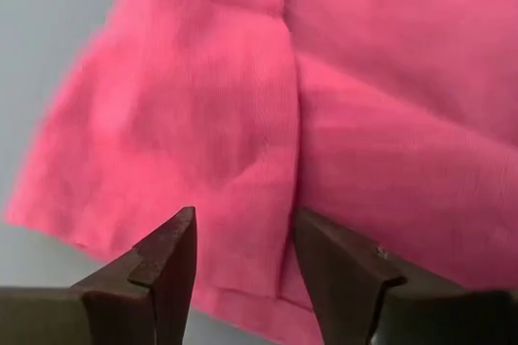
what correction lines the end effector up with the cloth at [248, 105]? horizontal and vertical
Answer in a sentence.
Shift 0.2 centimeters to the right and 3.8 centimeters up.

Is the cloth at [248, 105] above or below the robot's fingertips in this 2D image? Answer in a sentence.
In the 2D image, the cloth at [248, 105] is above the robot's fingertips.

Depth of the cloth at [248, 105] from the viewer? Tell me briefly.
Maybe 12.4 centimeters.

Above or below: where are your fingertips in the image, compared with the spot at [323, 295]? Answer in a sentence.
In the image, the fingertips are above the spot at [323, 295].

